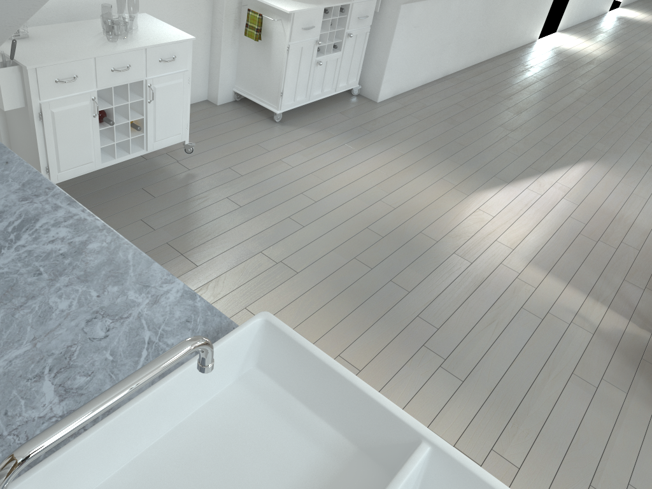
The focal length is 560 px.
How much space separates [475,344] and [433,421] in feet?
1.93

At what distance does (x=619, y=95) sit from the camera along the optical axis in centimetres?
688

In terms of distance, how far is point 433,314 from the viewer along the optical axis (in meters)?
3.07

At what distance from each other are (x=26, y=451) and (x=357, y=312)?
247 centimetres

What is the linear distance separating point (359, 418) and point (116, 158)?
2507 millimetres

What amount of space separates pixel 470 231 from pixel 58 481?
3.16m

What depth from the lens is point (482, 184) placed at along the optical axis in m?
4.39

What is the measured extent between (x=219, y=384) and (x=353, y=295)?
5.76ft

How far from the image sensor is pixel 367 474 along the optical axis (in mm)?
1277

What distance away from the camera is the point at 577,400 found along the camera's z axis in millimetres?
2749

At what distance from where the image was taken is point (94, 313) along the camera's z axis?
140cm

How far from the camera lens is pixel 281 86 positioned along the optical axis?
4.43 m

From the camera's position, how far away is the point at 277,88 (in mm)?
4467

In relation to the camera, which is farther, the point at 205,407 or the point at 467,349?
the point at 467,349

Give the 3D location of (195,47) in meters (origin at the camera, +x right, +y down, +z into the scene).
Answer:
(-1.01, -1.40, 4.39)

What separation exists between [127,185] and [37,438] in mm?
3151

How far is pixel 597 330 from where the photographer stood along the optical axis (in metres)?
3.21

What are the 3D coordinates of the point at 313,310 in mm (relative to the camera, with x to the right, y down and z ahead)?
(-65, 431, 2935)

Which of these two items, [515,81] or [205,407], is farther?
[515,81]

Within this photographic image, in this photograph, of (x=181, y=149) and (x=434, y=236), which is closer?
(x=434, y=236)

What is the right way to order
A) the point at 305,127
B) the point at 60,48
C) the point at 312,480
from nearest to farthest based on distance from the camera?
the point at 312,480
the point at 60,48
the point at 305,127

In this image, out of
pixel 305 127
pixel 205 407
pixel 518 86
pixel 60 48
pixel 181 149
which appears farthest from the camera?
pixel 518 86

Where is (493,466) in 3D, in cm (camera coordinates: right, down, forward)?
(70, 100, 237)
